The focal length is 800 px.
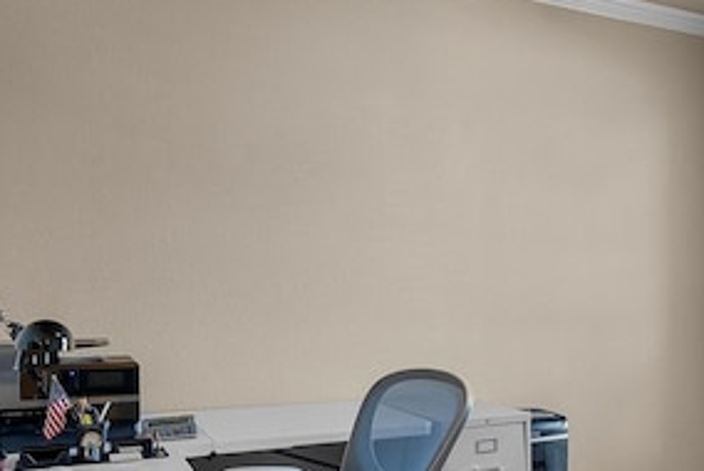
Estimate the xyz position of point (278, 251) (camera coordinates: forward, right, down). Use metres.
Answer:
(3.43, -0.28, 0.07)

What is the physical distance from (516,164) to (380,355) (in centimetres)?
115

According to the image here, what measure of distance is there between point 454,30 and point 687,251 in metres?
1.76

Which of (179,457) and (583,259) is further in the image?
(583,259)

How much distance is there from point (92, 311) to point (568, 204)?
222cm

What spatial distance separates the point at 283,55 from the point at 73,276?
47.6 inches

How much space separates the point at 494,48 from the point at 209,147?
4.70 feet

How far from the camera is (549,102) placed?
3.94 meters

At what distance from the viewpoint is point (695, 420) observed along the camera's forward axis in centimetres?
413

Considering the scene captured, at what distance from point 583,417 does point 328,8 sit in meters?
2.29

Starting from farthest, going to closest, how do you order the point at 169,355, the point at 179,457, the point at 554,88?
the point at 554,88, the point at 169,355, the point at 179,457

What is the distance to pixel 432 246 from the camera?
3675 mm

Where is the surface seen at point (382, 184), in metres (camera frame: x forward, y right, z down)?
(3.61, 0.15, -0.22)

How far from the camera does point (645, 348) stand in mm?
4053

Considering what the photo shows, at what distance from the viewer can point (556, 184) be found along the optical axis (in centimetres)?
393

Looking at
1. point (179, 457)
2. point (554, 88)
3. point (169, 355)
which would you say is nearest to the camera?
point (179, 457)

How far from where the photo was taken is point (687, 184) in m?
4.22

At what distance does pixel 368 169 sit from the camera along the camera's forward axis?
11.8 feet

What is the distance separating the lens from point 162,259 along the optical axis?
3270mm

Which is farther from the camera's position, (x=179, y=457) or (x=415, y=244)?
(x=415, y=244)

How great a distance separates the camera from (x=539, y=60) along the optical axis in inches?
155

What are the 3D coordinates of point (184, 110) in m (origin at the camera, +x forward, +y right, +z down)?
(3.35, -0.63, -0.48)

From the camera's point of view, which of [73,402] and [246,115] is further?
[246,115]
